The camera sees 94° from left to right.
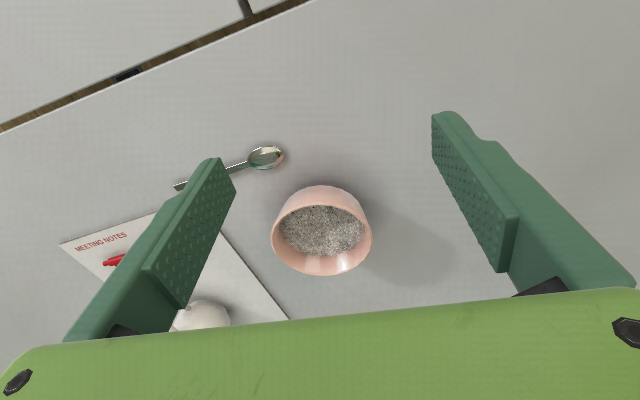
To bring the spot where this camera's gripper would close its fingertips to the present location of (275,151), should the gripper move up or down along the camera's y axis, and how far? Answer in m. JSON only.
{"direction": "up", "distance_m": 0.026}

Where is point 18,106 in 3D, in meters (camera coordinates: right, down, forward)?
(-0.279, -0.087, 0.278)

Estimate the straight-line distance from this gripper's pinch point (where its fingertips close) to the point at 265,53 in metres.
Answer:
0.147

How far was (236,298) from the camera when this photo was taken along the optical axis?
0.437 metres

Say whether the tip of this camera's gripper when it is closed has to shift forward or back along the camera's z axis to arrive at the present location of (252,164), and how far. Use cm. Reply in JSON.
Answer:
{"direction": "forward", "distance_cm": 15.6}

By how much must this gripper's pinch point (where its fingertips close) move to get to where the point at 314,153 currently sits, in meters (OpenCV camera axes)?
(-0.008, -0.025, 0.152)

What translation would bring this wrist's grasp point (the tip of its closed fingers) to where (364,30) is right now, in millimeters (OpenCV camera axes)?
(32, -110, 87)

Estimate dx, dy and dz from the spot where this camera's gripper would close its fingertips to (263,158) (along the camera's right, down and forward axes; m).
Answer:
(-0.058, -0.020, 0.150)

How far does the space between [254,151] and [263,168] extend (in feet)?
0.065

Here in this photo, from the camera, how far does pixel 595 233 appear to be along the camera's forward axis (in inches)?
13.60

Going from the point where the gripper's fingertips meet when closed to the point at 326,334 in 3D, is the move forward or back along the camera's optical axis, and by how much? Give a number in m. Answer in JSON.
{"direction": "back", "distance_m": 0.098}

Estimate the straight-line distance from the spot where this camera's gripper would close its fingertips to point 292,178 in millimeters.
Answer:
173

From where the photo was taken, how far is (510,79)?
0.817 ft

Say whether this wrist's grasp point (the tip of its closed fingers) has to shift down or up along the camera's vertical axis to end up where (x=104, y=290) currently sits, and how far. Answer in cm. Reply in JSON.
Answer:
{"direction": "down", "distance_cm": 4.7}

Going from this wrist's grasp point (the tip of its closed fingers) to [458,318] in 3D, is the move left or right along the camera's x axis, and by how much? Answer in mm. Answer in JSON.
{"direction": "right", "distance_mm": 18}

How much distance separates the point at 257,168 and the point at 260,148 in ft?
0.075

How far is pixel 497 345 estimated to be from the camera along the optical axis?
0.040 m

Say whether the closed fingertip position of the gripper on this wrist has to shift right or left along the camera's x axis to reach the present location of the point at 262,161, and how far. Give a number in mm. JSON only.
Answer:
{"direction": "left", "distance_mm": 59}

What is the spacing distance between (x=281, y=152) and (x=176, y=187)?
12.4cm

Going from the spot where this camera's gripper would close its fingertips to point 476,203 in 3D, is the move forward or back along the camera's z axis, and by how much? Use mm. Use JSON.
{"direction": "back", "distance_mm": 54}
